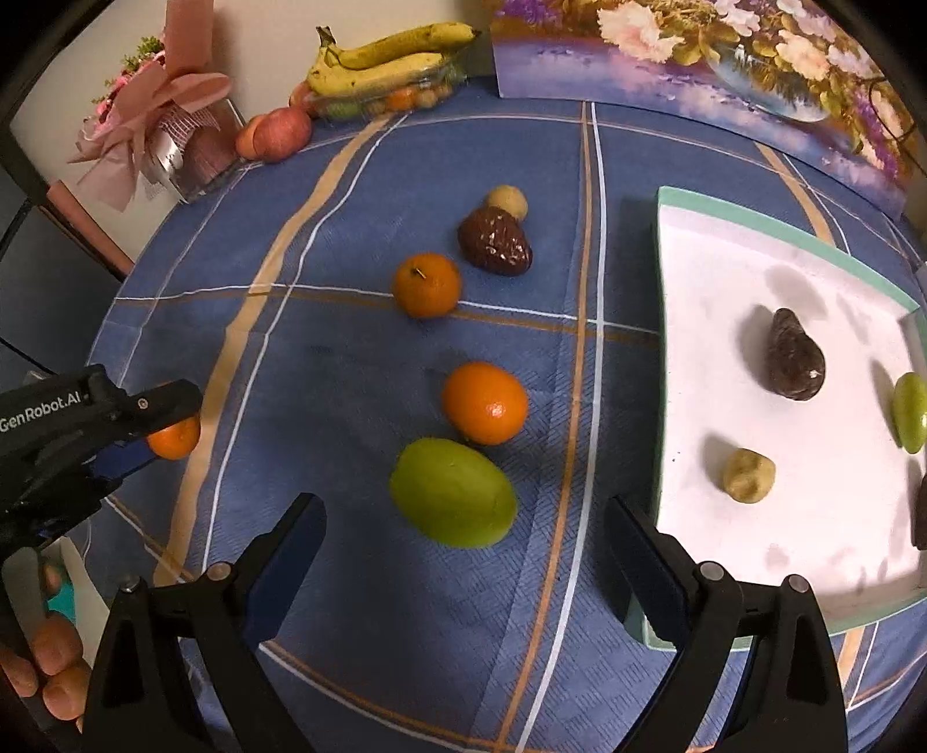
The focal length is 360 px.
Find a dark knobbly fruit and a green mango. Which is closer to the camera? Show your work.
Dark knobbly fruit: pixel (493, 244), depth ≈ 17.1 cm
Green mango: pixel (445, 487), depth ≈ 11.9 cm
Comparison: 11.9 < 17.1
Closer: green mango
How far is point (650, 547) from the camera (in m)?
0.08
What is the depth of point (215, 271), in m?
0.26
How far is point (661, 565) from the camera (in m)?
0.07
